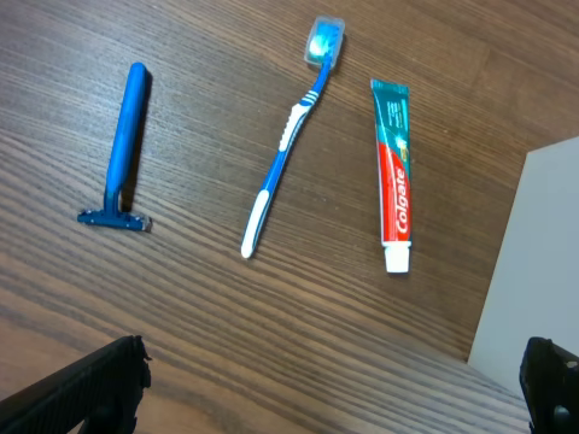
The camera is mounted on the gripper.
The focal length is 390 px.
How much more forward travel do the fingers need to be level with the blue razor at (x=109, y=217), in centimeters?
About 15.8cm.

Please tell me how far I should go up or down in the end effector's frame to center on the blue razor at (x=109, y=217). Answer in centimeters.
The gripper should go 4.0cm down.

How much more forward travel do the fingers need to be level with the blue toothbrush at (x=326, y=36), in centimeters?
About 24.4cm.

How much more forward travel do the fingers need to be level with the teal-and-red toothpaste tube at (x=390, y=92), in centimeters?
About 23.6cm.

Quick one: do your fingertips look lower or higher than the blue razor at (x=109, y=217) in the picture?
In the picture, the fingertips appear lower than the blue razor at (x=109, y=217).

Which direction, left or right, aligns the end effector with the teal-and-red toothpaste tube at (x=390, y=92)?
Easy: right.

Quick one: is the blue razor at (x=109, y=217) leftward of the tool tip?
yes

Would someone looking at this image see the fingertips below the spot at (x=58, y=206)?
Yes.

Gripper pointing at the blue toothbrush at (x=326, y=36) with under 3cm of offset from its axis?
no

